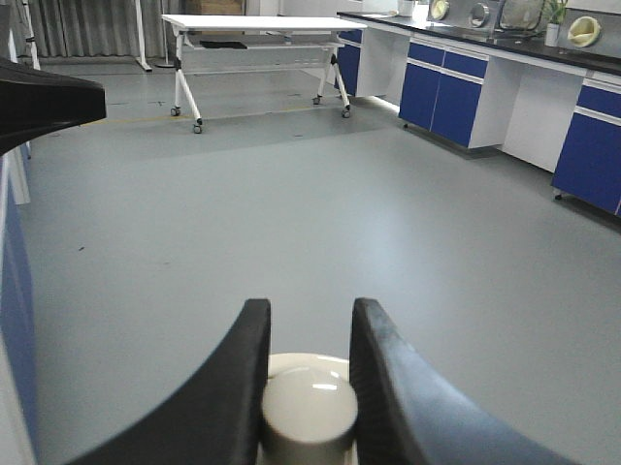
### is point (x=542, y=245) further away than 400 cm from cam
no

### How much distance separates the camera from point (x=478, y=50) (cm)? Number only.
302.0

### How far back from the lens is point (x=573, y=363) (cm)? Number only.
156.9

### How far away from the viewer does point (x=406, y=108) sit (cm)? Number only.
373.6

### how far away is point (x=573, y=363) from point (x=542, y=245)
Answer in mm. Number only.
816

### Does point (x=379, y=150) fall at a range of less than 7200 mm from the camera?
yes

